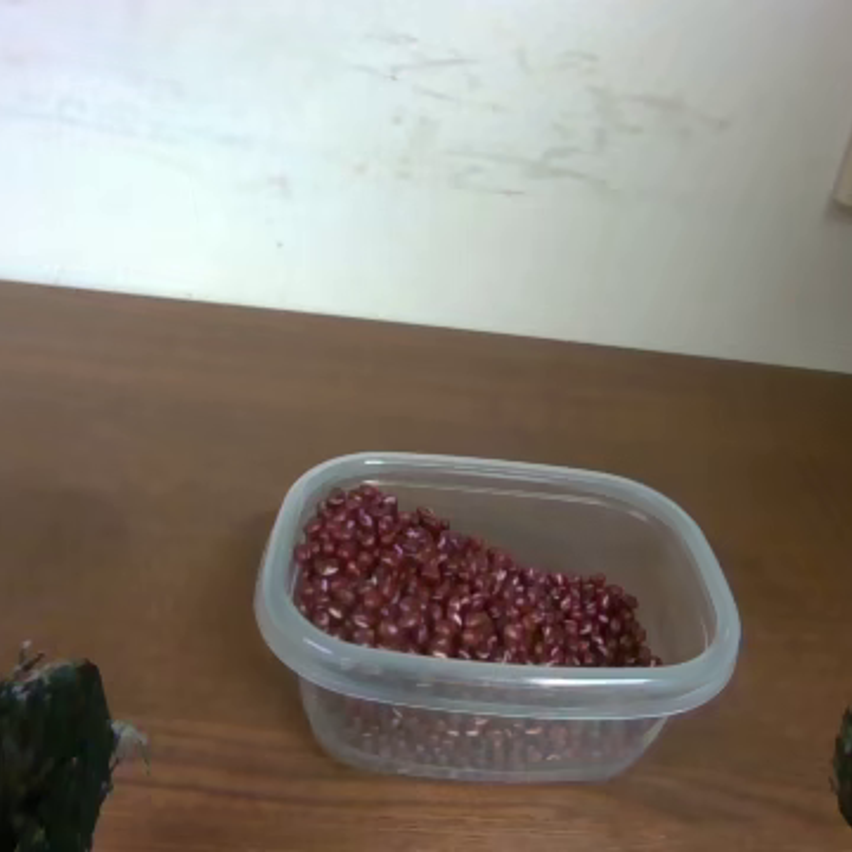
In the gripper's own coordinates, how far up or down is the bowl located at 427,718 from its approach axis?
Down: 118 mm.
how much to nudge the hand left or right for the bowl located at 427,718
Left: 20 mm.
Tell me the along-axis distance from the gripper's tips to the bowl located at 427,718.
114 mm.
